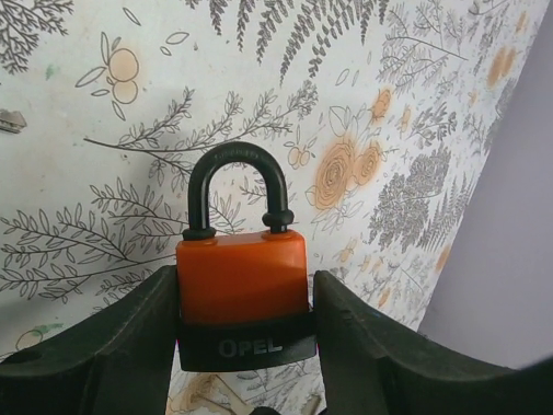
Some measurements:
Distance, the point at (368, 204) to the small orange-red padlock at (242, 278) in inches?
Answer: 7.8 inches
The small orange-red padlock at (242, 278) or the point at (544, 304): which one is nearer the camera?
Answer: the small orange-red padlock at (242, 278)
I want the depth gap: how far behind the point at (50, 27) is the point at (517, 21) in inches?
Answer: 12.8 inches
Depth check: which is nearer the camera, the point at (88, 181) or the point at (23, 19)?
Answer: the point at (23, 19)
